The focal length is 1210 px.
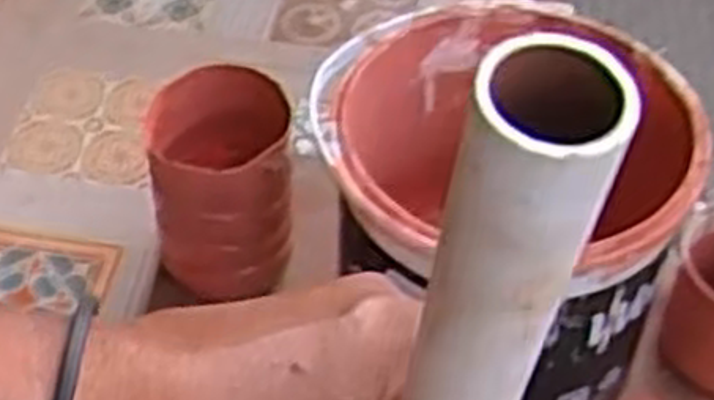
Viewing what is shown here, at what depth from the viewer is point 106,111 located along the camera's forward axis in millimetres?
890

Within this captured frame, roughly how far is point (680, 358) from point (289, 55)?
15.11 inches

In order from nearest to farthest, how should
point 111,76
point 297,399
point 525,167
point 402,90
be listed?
point 525,167
point 297,399
point 402,90
point 111,76

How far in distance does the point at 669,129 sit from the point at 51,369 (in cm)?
42.5

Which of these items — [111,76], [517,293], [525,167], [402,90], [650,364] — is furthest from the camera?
[111,76]

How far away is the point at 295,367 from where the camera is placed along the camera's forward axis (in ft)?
0.888

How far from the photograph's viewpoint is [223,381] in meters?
0.268

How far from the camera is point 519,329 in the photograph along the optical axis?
7.91 inches

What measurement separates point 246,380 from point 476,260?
0.097 metres

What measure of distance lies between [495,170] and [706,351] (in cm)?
57.5

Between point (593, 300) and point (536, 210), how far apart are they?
42.8 cm

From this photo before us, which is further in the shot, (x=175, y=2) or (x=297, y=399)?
(x=175, y=2)

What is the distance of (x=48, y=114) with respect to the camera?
89.2 centimetres

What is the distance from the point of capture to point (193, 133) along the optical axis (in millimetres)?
714

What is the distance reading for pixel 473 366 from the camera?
0.211 metres

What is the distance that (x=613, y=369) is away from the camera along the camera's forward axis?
650 mm

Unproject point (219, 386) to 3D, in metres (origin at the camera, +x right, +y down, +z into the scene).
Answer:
(-0.030, 0.041, 0.267)

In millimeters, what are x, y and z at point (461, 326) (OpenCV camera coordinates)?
(17, 21, 202)

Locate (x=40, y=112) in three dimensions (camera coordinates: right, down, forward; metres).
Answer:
(-0.237, -0.065, 0.888)

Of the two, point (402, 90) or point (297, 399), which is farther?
point (402, 90)

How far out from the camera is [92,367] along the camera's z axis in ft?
0.859

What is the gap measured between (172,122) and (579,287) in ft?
0.874
